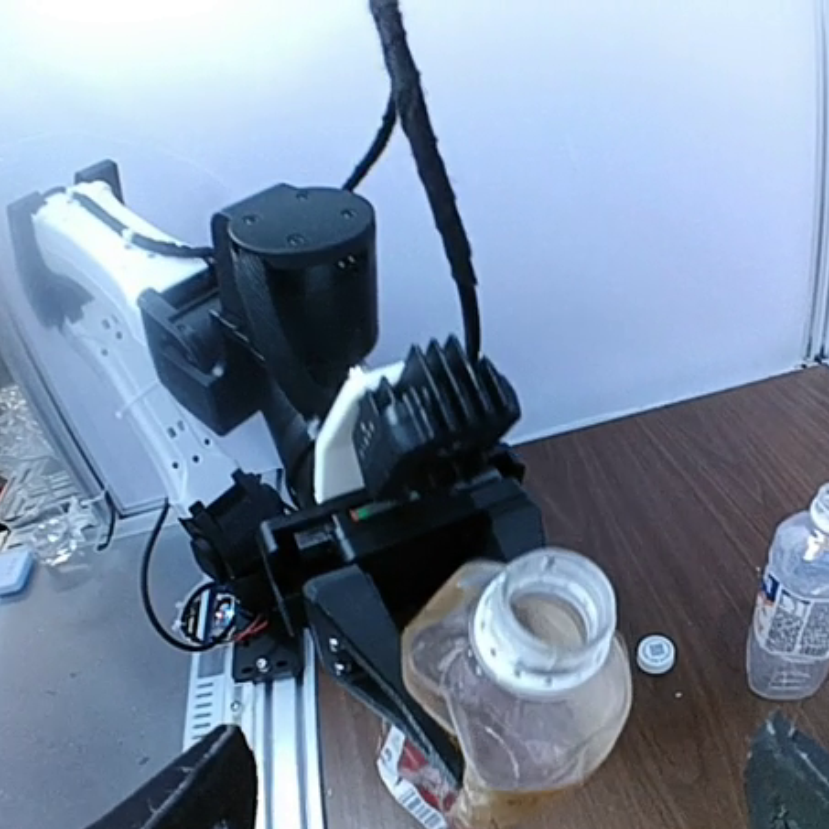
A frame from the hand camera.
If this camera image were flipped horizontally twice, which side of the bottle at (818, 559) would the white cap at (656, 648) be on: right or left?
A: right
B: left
B
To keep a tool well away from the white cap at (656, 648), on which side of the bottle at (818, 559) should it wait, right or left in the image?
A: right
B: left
A
